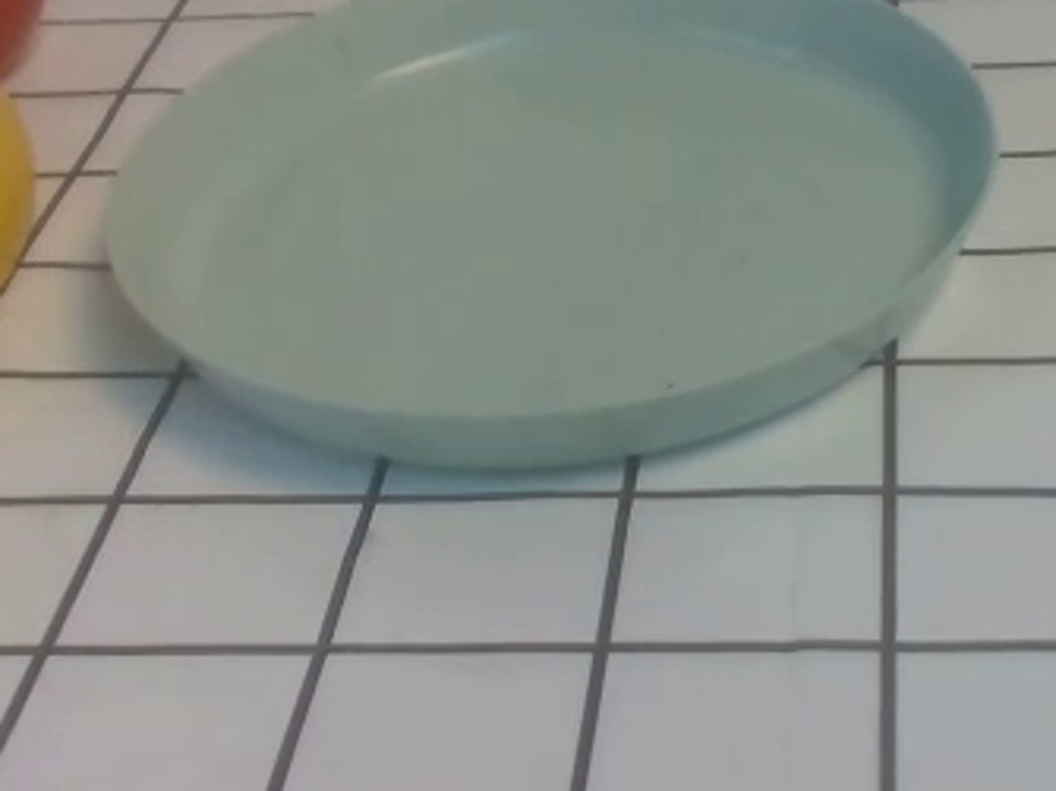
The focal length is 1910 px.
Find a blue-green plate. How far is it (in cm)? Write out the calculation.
Pixel: (556, 212)
Endpoints: (121, 285), (992, 140)
Size in the image = √((992 − 121)² + (285 − 140)²) = 883 px
Physical size ≈ 18.2 cm
Distance from the camera = focal length × physical size ÷ size in the image = 1910 × 18.2 ÷ 883 = 39.4 cm
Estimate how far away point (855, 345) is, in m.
0.359
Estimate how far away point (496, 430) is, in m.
0.339
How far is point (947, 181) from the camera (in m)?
0.411
